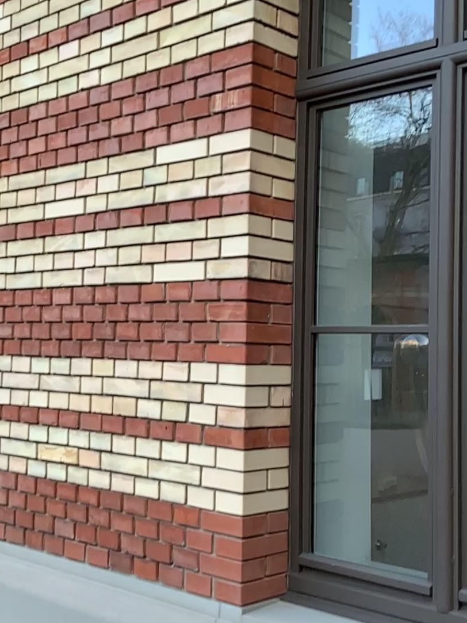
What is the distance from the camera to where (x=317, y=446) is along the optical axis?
132 inches

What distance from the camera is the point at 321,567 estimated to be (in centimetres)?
307

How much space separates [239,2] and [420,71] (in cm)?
66

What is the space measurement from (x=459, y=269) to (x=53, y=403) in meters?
1.70

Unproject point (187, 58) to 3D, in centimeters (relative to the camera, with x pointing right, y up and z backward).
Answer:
(-16, 89, -319)

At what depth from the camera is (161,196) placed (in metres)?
3.24

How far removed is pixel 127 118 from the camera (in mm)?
3387

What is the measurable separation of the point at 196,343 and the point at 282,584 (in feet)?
2.76

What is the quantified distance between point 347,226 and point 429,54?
2.31 feet

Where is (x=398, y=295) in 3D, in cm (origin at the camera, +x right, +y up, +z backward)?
(87, 8, -486)

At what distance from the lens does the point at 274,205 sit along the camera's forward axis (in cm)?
293

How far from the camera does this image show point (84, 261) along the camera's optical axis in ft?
11.5

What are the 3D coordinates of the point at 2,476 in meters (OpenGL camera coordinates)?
(-0.98, -0.70, -3.83)

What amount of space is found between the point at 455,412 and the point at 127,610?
133cm

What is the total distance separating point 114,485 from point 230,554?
59 cm

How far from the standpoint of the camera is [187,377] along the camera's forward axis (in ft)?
10.3

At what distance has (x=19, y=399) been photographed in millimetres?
3773

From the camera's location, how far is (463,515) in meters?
2.74
